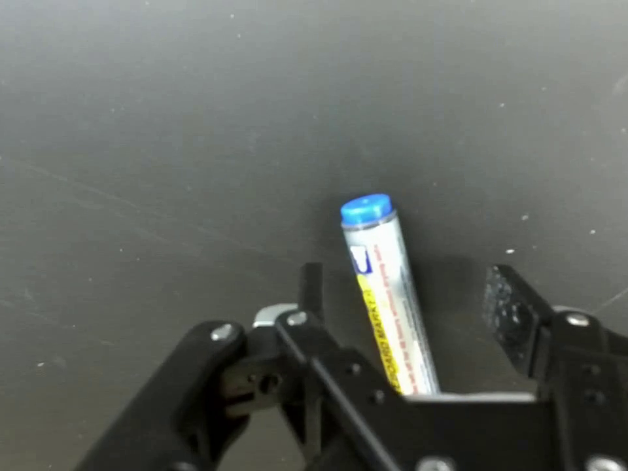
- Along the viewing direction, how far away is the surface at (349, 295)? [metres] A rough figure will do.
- 0.18 metres.
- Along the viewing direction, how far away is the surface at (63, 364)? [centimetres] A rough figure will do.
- 21 centimetres.
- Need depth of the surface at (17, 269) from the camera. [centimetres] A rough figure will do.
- 19 centimetres.
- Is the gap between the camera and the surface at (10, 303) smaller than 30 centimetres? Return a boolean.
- True
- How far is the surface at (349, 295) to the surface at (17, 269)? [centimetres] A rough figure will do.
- 13 centimetres.
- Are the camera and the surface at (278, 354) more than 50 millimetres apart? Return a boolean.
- True
